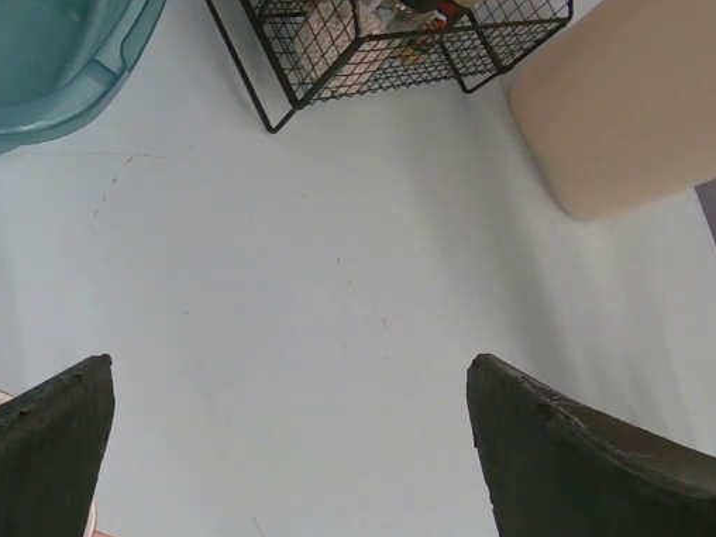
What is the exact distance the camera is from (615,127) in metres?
0.57

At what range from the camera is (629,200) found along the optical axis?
0.60 m

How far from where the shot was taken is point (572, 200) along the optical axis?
62.4cm

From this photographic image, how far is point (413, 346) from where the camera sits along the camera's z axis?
0.47 metres

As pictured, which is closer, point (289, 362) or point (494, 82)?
point (289, 362)

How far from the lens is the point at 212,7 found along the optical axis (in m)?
0.46

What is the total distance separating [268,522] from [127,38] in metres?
0.29

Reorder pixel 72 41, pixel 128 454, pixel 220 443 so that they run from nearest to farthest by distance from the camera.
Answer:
1. pixel 128 454
2. pixel 220 443
3. pixel 72 41

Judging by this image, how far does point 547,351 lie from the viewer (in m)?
0.56

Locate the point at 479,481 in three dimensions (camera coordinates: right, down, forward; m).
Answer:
(0.090, 0.161, 0.462)

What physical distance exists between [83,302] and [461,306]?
30.0 centimetres

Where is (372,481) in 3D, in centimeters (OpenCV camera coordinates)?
(0.9, 14.4, 40.8)

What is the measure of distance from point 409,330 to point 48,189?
10.71 inches

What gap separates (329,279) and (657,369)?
39.4 centimetres

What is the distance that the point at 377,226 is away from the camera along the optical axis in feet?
1.59

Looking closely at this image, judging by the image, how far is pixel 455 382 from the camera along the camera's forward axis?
481 millimetres

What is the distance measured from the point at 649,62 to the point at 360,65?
0.854 ft

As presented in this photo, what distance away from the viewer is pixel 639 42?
53.6cm

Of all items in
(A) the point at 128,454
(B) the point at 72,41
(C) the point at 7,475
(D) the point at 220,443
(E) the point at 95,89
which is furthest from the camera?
(B) the point at 72,41

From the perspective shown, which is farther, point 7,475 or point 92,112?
point 92,112

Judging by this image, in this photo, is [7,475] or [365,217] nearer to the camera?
[7,475]

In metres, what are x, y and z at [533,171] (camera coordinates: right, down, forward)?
(0.174, -0.097, 0.635)

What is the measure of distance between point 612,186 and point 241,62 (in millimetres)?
358
